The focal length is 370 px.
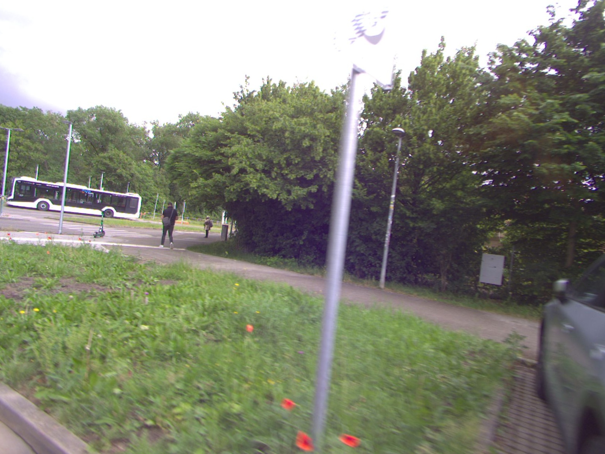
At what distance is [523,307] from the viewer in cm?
937

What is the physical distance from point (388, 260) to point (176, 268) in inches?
234

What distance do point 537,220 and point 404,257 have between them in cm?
378

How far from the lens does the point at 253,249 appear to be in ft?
51.2

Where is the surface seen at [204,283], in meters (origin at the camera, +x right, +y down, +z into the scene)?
(-1.82, 1.01, 7.00)

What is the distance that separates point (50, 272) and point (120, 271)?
3.64ft

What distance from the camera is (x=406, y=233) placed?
36.8ft

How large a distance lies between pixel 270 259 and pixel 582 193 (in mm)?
8802

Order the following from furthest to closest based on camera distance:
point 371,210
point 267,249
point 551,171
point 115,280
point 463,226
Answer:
point 267,249 → point 463,226 → point 371,210 → point 551,171 → point 115,280

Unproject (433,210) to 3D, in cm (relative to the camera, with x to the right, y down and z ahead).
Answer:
(353, -41, 986)

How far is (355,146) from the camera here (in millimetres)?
2125

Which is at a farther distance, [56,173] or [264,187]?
[56,173]

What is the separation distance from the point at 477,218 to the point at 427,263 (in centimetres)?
211

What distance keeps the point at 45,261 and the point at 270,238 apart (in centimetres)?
711

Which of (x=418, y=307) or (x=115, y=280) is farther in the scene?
(x=418, y=307)

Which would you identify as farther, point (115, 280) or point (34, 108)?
point (34, 108)

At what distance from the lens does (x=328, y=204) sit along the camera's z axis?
1170 centimetres

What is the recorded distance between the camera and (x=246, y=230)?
614 inches

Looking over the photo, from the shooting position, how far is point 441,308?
8025 mm

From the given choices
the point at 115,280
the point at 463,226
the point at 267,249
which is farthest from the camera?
the point at 267,249

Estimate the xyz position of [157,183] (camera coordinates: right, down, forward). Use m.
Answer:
(-29.92, -8.61, 78.78)

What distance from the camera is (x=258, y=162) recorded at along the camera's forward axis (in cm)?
1155

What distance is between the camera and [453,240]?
1020 cm
